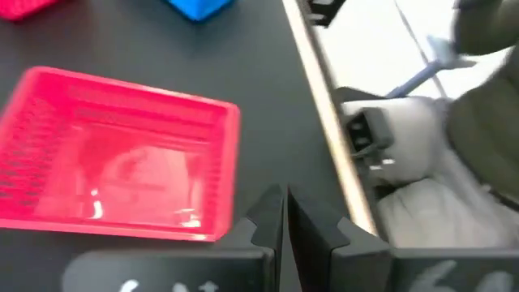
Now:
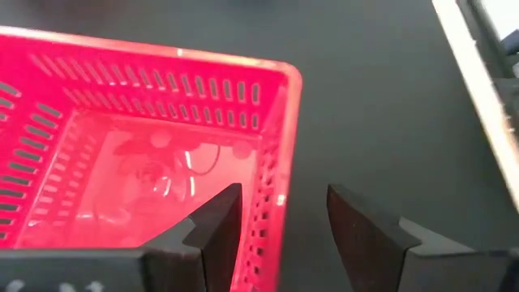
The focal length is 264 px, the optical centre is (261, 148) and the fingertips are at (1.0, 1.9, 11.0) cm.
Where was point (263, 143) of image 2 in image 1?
[211, 147]
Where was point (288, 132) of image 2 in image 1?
[230, 143]
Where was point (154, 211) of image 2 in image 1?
[139, 188]
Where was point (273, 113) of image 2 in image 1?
[218, 129]
